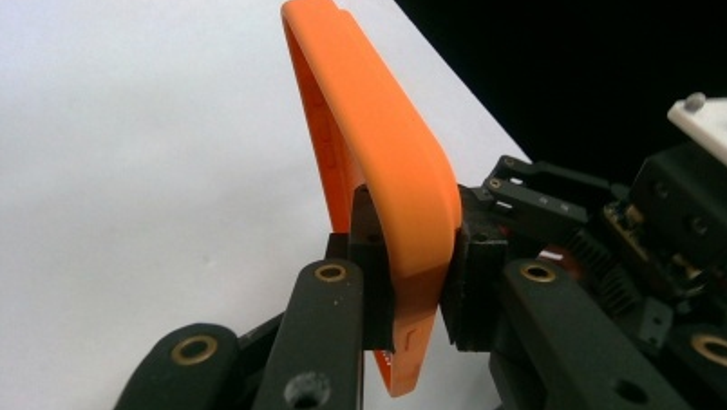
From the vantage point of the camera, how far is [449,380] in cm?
27.2

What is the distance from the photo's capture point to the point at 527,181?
0.192 m

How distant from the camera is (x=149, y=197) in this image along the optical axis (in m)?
0.222

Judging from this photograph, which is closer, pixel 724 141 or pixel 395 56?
pixel 724 141

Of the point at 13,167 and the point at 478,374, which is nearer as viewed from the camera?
the point at 13,167

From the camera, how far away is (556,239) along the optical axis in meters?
0.179

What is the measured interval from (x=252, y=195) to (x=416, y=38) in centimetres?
33.7

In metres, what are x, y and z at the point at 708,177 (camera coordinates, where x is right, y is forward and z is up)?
(0.125, 0.139, 0.010)

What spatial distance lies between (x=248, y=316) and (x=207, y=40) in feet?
0.700

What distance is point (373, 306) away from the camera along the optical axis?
8.5 centimetres

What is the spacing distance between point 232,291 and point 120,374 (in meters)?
0.064

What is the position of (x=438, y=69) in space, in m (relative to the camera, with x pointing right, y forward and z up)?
(0.092, 0.481, 0.167)

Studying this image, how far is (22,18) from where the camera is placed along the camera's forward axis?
0.232 m

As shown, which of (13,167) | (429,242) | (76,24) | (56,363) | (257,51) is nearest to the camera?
(429,242)

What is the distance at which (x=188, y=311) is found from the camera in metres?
0.205

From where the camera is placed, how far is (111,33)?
0.259m

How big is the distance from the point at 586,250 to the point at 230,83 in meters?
0.257

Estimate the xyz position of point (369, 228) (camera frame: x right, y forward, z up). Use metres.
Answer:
(0.001, 0.090, -0.005)

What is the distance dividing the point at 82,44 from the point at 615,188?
1.034 ft

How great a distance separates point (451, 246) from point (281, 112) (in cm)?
25.7

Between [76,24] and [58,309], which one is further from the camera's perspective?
[76,24]

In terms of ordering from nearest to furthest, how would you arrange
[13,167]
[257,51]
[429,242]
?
[429,242]
[13,167]
[257,51]

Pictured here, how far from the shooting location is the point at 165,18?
0.290m
